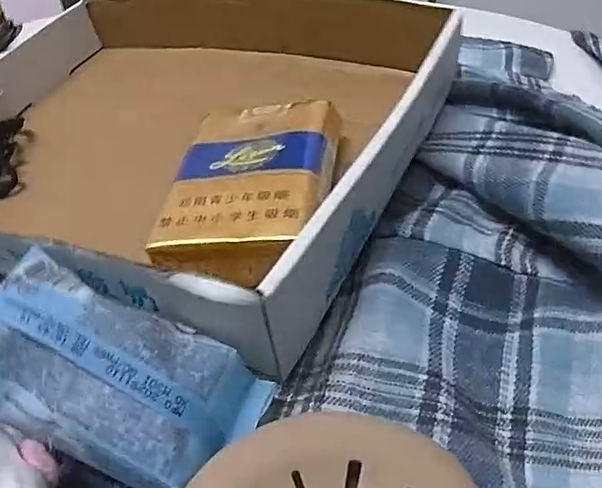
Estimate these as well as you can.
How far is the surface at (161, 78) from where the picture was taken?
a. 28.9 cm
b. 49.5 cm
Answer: a
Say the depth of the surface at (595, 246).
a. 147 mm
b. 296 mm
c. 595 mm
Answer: a
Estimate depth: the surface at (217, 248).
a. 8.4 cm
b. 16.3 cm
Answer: b
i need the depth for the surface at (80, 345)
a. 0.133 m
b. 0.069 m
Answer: a
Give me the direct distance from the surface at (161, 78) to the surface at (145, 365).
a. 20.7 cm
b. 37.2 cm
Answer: a
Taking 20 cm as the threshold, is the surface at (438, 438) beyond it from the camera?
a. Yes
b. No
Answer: b
